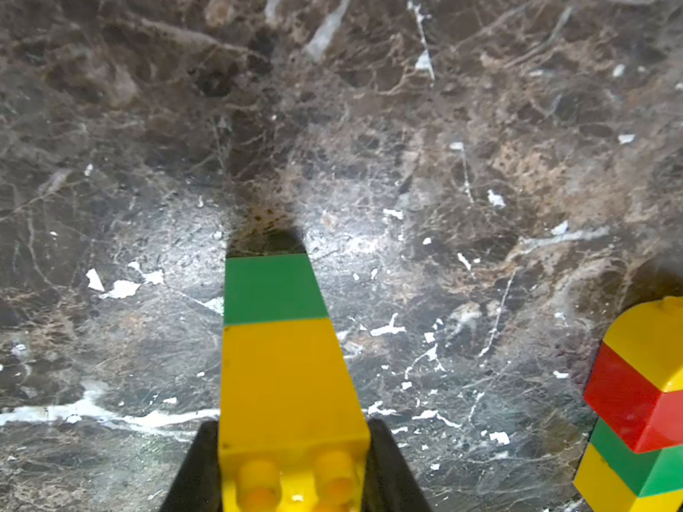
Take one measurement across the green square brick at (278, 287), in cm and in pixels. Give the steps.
True size ≈ 3.1 cm
Edges: (224, 292), (317, 284)
Size in the image = √((317 - 224)² + (292 - 284)²) = 93 px
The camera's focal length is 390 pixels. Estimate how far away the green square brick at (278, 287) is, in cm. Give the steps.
Distance from the camera = focal length · true size / size in the image = 390 · 3.1 / 93 = 13.0 cm
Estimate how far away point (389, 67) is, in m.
0.125
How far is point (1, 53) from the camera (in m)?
0.109
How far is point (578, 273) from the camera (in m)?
0.173
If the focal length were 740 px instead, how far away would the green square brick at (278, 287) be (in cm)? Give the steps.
Distance from the camera = focal length · true size / size in the image = 740 · 3.1 / 93 = 24.7 cm
